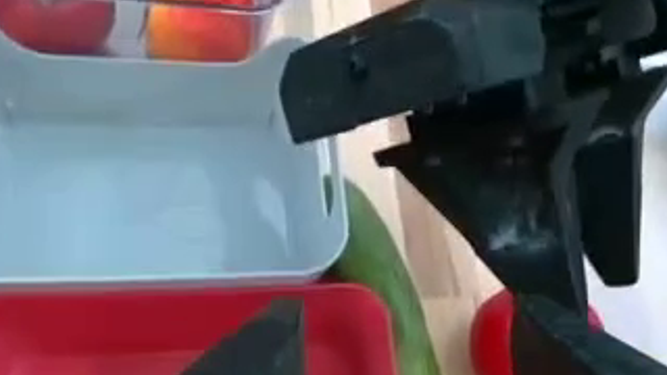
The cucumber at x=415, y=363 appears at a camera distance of 329 mm.
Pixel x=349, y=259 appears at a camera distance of 352 mm.
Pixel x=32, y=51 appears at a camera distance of 360 mm.
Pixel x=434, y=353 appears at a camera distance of 343 mm.
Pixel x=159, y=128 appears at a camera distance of 412 mm.
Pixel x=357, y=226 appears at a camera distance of 361 mm.
